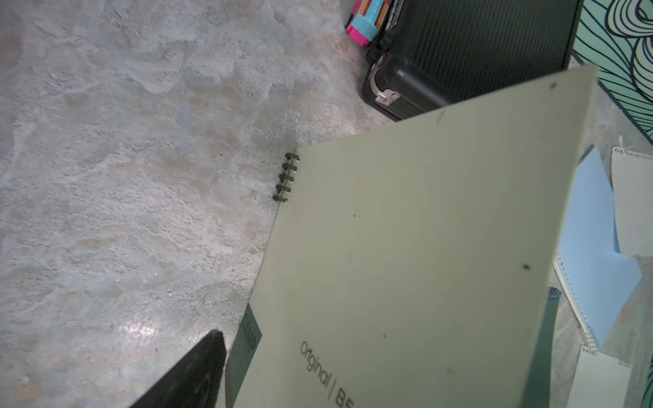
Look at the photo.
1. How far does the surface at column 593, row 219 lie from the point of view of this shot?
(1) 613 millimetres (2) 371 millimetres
2
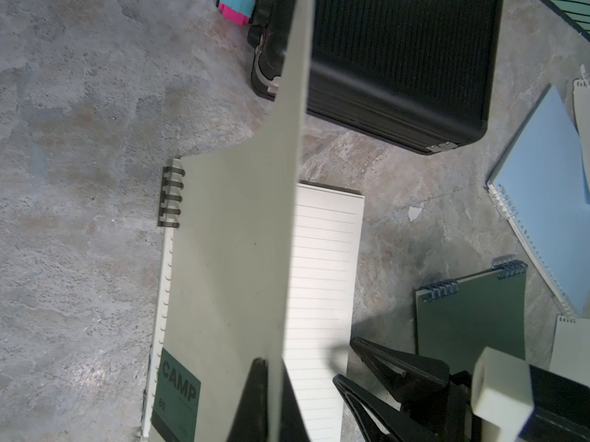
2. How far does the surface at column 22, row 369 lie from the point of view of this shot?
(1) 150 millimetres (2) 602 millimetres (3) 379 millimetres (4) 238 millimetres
1
